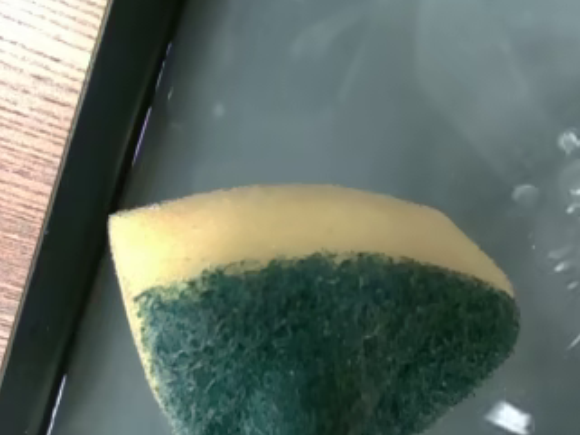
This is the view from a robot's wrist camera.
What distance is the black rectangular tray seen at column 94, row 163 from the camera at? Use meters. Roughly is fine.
approx. 0.14 m
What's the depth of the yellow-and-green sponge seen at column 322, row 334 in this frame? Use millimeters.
approx. 74 mm
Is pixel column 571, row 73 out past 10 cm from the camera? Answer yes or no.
yes
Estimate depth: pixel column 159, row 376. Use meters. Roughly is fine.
approx. 0.07 m
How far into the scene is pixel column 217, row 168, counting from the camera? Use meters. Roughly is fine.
approx. 0.17 m
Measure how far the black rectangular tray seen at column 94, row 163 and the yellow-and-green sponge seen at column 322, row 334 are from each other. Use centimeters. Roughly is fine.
approx. 9 cm
